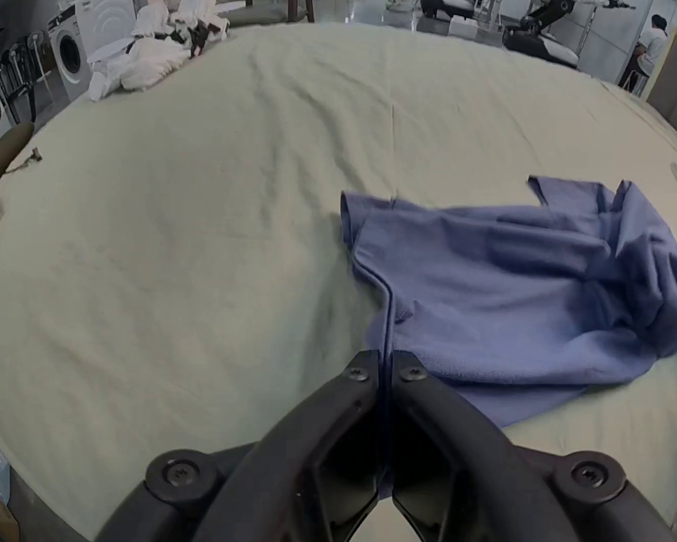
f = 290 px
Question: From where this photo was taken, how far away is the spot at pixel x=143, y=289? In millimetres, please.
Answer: 232

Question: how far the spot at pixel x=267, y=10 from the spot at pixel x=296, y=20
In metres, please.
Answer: 0.257

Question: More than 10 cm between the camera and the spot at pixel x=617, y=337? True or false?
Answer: true

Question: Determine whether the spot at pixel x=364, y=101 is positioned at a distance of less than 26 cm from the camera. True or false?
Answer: false

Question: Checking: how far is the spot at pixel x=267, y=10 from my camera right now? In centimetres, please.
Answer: 98.8

